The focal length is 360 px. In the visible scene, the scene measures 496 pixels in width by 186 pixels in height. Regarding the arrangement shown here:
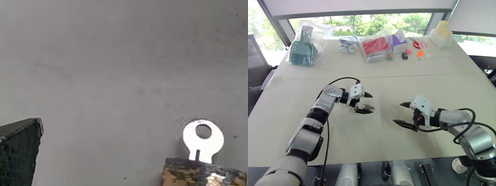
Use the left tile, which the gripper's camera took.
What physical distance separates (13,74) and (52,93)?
0.019 m

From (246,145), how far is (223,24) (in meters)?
0.051

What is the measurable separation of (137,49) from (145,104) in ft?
0.080

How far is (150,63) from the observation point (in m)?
0.136

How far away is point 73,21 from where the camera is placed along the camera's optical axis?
150 mm

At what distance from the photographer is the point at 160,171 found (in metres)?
0.113

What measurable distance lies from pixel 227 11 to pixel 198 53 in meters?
0.024

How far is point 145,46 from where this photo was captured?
14.0cm

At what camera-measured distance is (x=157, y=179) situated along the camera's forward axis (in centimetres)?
11.2

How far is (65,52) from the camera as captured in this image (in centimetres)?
14.3

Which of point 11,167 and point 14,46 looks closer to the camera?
point 11,167

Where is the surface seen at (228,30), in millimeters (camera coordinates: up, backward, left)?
(24, -140, -41)

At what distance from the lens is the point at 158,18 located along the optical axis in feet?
0.480

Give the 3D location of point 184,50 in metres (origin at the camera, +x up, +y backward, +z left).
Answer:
(0.016, -0.138, -0.023)

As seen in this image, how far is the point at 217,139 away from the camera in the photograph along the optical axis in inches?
4.30

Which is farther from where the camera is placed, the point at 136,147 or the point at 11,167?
the point at 136,147

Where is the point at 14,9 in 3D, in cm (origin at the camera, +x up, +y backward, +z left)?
(3.6, -15.7, 4.7)

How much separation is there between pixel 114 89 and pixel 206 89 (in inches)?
1.30

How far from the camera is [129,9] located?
150 millimetres
